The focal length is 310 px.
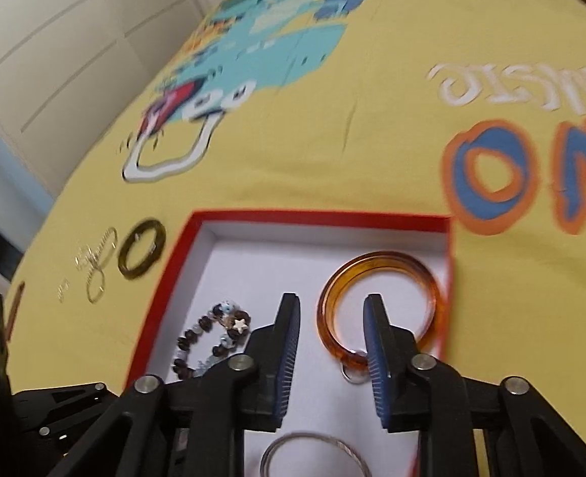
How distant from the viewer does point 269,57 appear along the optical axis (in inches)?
20.33

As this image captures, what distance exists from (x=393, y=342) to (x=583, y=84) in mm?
364

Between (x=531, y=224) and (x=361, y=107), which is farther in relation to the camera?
(x=361, y=107)

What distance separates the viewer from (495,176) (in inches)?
7.61

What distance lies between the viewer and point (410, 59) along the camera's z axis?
33.5 cm

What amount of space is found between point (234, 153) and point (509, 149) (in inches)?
11.13

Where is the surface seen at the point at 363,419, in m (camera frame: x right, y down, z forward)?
(0.037, 0.104, 0.153)

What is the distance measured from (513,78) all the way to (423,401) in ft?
1.141

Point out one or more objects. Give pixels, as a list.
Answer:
- amber bangle (374, 259)

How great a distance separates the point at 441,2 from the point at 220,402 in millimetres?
714

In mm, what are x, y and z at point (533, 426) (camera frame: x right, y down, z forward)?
(56, 48, 49)

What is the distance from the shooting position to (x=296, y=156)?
29.2 cm

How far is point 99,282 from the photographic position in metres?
0.346

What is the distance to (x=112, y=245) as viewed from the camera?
14.70 inches

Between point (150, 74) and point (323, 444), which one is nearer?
point (323, 444)

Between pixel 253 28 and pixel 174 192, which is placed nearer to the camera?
pixel 174 192

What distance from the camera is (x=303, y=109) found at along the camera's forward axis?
0.344m

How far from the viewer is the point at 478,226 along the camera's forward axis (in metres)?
0.182
